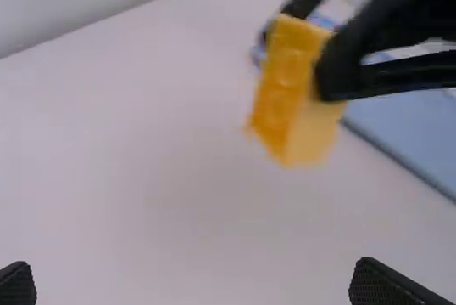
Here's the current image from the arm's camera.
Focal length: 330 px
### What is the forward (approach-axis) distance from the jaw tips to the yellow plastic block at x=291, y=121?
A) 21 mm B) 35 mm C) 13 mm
B) 35 mm

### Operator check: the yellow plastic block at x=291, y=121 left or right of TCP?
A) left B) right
B) right

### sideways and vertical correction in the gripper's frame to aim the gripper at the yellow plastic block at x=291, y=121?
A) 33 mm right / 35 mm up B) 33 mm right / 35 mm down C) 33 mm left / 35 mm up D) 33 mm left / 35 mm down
A) 33 mm right / 35 mm up

